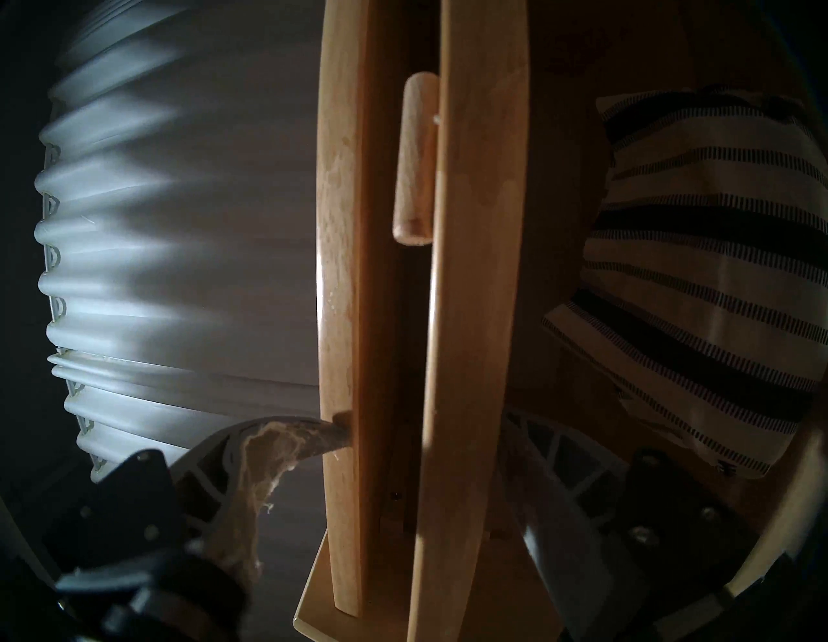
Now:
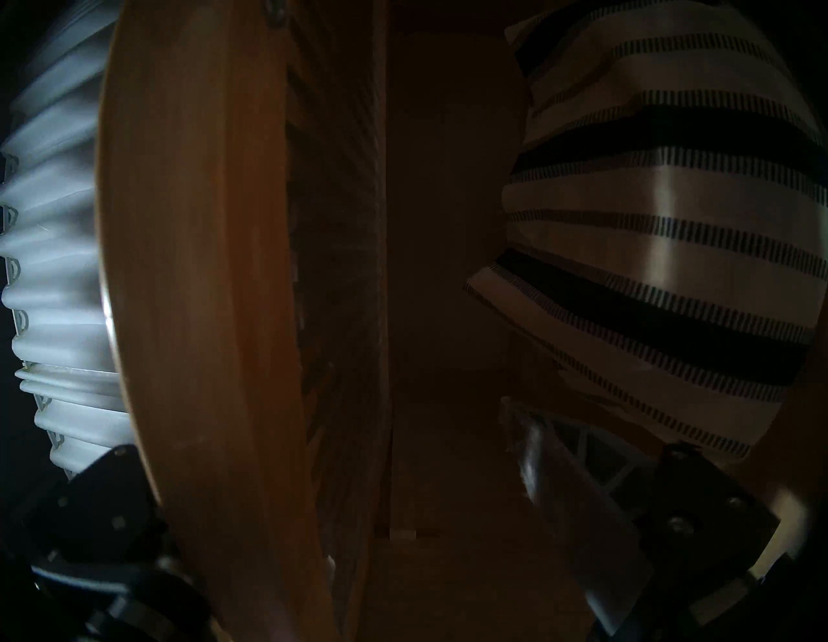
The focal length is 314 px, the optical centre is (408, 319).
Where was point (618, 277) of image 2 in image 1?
[686, 333]
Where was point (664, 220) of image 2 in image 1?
[724, 296]
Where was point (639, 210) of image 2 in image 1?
[707, 284]
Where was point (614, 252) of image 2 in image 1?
[684, 312]
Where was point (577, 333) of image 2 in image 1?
[649, 372]
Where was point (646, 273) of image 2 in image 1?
[708, 333]
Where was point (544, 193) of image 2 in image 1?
[625, 251]
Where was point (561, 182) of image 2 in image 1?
[642, 245]
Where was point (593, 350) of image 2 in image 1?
[661, 387]
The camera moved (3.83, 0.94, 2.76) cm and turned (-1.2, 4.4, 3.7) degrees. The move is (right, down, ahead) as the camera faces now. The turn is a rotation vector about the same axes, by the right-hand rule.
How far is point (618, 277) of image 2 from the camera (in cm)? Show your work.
In image 1: (686, 333)
Lens distortion: too large to triangulate
Depth ≈ 9.4 cm
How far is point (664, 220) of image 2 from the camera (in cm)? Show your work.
In image 1: (724, 296)
Lens distortion: too large to triangulate
Depth ≈ 7.7 cm
